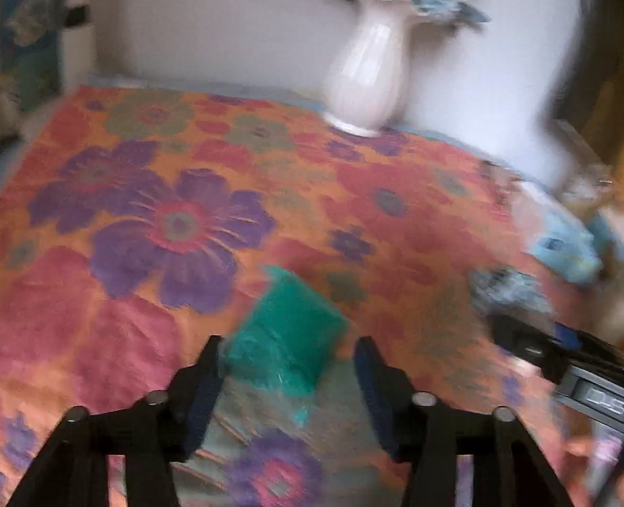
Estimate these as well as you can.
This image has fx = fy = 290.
The range from the camera to the flowered cloth at [112, 292] is 0.118 m.
The spot at [212, 272] sits 0.143 m from the camera.
The green soft packet at [286, 335] has a depth from the camera of 0.113 m.
The range from the camera to the spot at [359, 447] is 0.106 m.
Along the camera's viewing axis, the spot at [287, 106] is 0.303 m out.
In terms of distance to the camera, between the spot at [208, 415] and the spot at [236, 235] the larger belongs to the spot at [236, 235].
